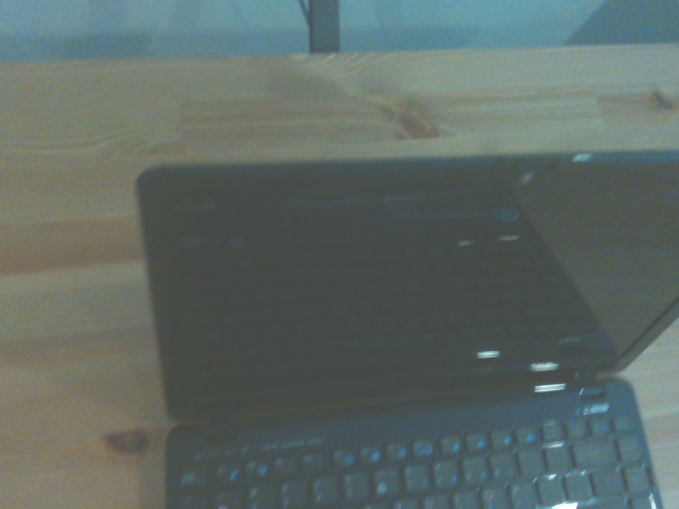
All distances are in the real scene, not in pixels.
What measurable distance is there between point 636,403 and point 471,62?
30.9cm

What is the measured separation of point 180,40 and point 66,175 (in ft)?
1.705

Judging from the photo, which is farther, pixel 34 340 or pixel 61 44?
pixel 61 44

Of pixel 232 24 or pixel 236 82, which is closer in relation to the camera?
pixel 236 82

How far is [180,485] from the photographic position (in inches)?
13.92

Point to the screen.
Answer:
(371, 286)

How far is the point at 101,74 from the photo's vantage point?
0.491 meters

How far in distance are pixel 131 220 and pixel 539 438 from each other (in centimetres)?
30.2

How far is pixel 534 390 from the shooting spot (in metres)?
0.408

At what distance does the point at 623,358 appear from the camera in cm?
41.5

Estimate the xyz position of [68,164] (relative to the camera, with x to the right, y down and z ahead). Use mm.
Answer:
(-188, -68, 454)

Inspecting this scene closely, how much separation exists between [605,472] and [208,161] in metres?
0.335

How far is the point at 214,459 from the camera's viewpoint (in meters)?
0.363

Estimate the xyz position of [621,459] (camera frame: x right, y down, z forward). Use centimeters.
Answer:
(17.2, 12.0, 39.2)

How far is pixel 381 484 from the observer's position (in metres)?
0.370

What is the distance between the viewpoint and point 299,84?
0.517 metres

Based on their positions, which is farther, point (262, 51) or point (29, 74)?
point (262, 51)

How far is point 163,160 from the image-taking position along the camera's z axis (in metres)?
0.467
